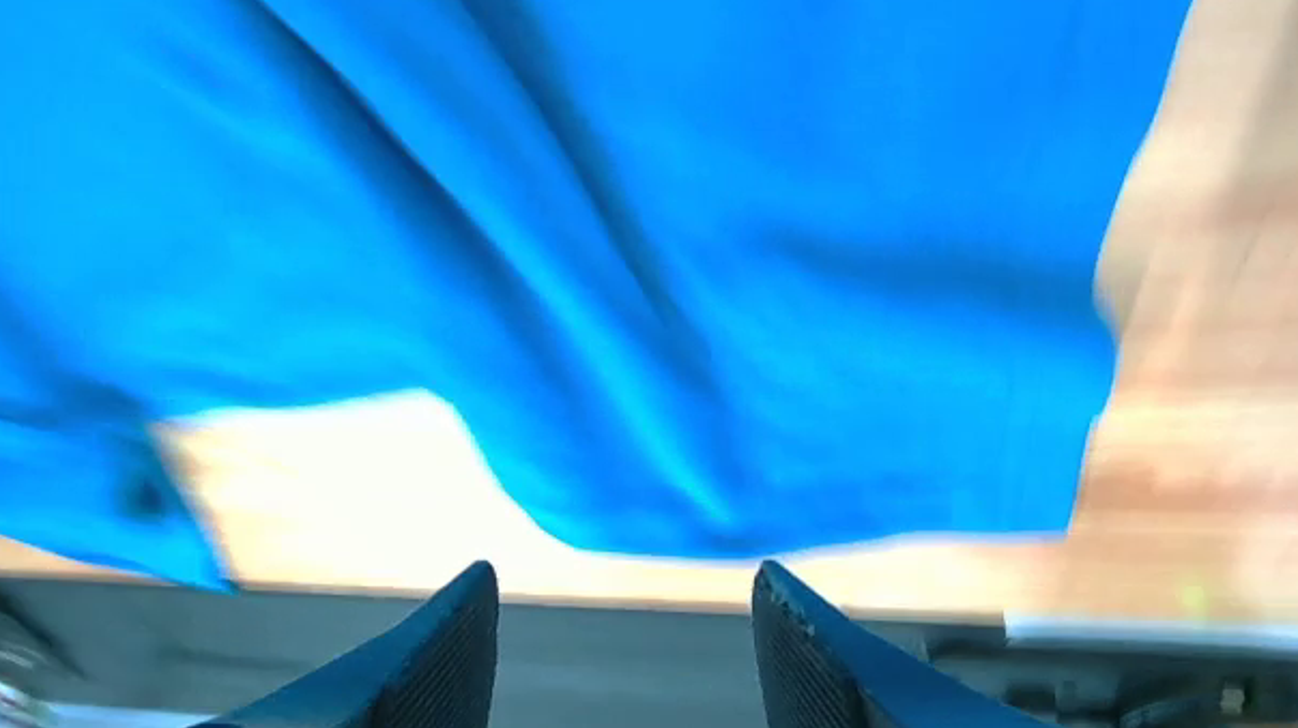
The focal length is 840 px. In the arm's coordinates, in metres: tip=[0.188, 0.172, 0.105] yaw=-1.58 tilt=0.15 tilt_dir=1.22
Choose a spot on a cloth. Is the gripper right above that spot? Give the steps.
Cloth: at (731, 230)
Spot straight below the gripper: (682, 278)
Offset right in the image ~ 0.011 m
Offset up in the image ~ 0.014 m
Image right, in the arm's axes = (cos(yaw), sin(yaw)) = (cos(-1.58), sin(-1.58)) = (-0.009, -1.000)
Image up, in the arm's axes = (-sin(yaw), cos(yaw)) = (1.000, -0.009)
Move = offset right * image right + offset up * image up = 0.011 * (-0.009, -1.000) + 0.014 * (1.000, -0.009) = (0.014, -0.011) m
Target = tip + move = (0.188, 0.172) + (0.014, -0.011) = (0.202, 0.161) m
Distance to move = sqrt(0.014**2 + (-0.011)**2) = 0.018 m
Lined up (within 0.02 m)? 0.018 < 0.02, so yes
